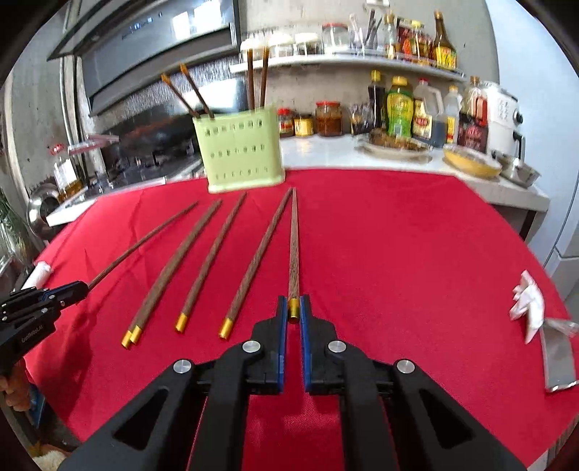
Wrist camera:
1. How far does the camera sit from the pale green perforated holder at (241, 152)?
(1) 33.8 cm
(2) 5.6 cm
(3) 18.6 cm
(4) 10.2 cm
(1)
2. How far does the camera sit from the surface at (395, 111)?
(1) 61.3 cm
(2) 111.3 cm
(1)
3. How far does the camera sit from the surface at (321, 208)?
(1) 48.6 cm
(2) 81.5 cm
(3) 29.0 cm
(3)
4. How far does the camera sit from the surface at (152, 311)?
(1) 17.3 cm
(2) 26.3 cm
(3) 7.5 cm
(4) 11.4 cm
(1)
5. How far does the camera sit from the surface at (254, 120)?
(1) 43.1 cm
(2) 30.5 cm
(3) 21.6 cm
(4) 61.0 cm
(2)
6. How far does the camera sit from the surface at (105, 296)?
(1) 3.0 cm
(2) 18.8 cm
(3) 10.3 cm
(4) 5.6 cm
(2)
